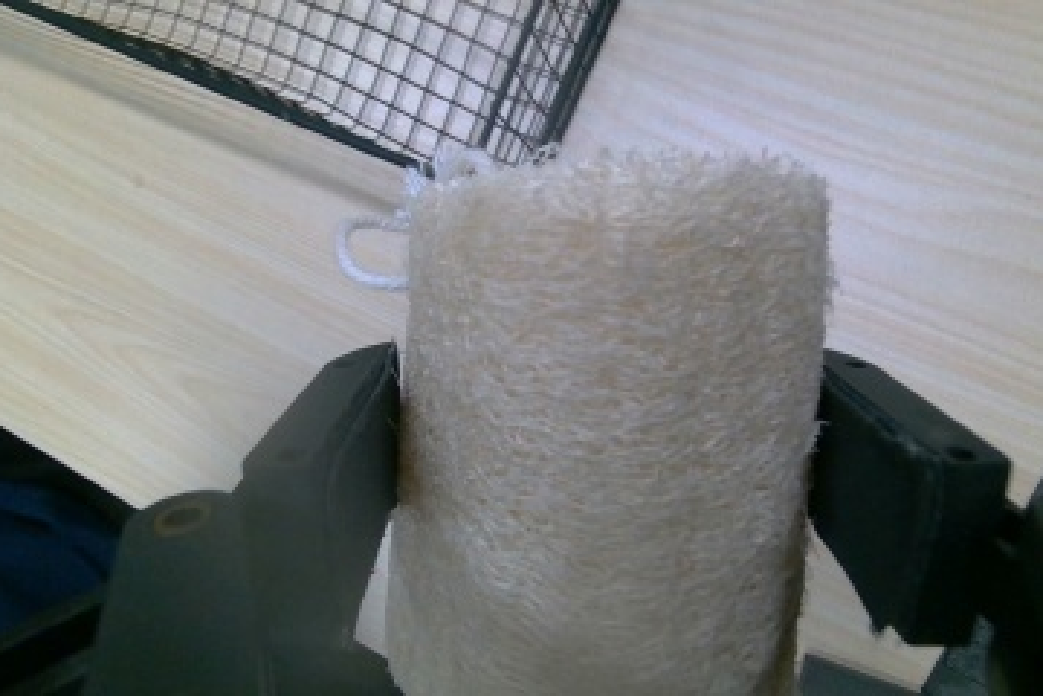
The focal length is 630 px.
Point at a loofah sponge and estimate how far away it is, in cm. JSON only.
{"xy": [618, 274], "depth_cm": 6.6}
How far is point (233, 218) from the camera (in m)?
0.287
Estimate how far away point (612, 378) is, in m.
0.069
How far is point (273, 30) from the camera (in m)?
0.275
